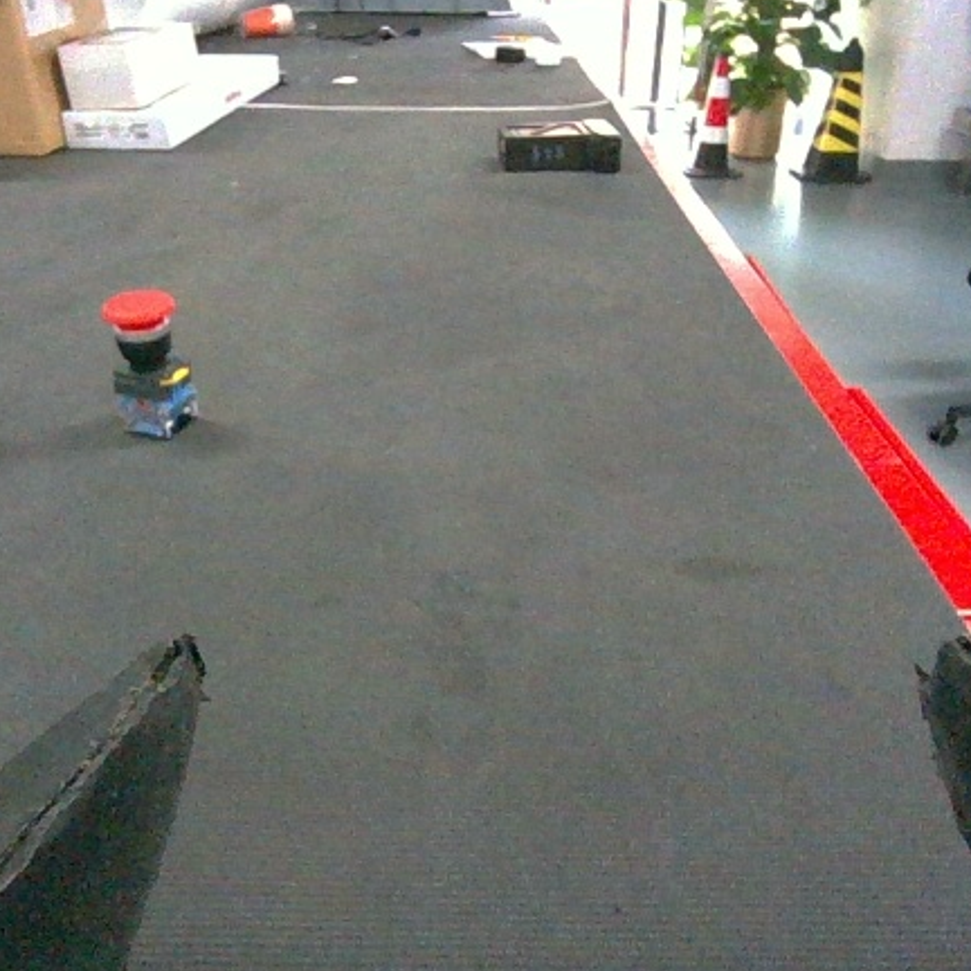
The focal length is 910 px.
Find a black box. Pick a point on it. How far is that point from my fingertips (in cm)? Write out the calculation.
Where the fingertips would meet: pixel (556, 664), depth ~ 10.1 cm
Black box: pixel (554, 147), depth ~ 108.0 cm
Forward = object depth - fingertip depth = 108.0 - 10.1 = 97.9 cm
Right of the fingertips ~ 8.5 cm
Down from the fingertips ~ -39.8 cm
Straight-line distance = sqrt(forward**2 + right**2 + down**2) = sqrt(97.9**2 + 8.5**2 + (-39.8)**2) = 106.0 cm
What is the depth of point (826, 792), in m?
0.32
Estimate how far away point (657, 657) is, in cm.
38.2
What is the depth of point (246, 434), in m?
0.54
